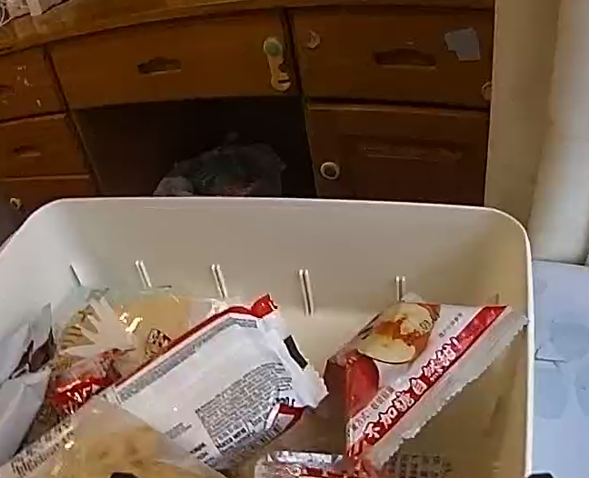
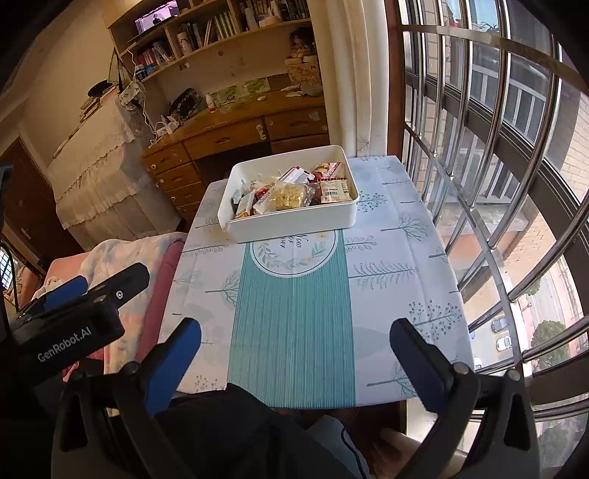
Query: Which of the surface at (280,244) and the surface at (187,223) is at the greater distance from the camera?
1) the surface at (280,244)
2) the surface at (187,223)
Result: 2
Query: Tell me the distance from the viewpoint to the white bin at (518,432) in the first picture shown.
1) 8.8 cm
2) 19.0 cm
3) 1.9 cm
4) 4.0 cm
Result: 2
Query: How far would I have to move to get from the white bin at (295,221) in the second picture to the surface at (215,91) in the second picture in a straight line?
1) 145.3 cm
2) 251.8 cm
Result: 1
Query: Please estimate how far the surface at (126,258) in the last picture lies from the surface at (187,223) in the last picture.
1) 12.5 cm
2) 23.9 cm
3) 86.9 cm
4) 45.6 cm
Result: 3
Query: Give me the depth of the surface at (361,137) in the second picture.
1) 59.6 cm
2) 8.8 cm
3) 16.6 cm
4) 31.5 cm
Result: 1
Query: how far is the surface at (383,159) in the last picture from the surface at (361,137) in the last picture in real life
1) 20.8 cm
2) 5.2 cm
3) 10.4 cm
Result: 3
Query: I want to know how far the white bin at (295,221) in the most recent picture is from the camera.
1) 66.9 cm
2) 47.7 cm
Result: 2
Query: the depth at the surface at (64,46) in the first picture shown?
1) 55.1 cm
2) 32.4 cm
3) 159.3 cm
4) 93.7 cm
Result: 4
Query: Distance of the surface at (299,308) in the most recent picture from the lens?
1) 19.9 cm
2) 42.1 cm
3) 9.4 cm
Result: 2
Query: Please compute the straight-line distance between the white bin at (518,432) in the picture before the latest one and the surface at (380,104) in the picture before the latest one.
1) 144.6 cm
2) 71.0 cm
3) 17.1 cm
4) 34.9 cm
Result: 2
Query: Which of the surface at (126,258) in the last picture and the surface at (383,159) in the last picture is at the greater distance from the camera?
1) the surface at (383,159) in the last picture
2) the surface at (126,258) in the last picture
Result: 2
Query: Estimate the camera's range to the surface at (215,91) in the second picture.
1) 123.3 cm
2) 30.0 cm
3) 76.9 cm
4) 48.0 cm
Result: 1
